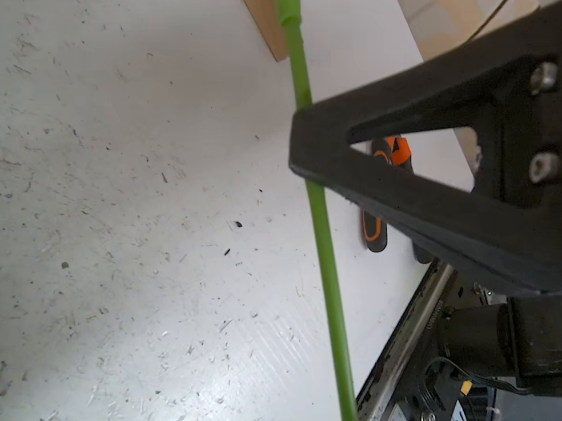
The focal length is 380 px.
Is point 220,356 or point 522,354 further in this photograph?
point 522,354

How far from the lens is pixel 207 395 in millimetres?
208

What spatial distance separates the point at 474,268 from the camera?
0.315 feet

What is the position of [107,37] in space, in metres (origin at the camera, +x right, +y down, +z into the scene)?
(-0.092, -0.087, 0.232)

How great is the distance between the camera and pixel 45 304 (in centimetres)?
17.8

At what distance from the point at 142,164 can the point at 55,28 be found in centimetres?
7.2

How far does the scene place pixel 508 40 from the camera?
0.083 metres

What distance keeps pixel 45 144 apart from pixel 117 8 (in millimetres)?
90

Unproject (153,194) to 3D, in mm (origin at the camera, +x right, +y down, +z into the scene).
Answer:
(-68, -7, 222)

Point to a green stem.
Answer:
(332, 282)

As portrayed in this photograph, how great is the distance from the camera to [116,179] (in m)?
0.212

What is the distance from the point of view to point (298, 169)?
9.9cm

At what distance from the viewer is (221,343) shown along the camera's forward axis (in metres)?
0.221

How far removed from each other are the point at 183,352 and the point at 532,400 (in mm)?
494

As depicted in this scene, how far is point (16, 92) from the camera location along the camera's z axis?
0.197 metres

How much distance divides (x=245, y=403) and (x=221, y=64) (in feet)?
0.681

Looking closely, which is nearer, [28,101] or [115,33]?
[28,101]

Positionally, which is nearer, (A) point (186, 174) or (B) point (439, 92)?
(B) point (439, 92)
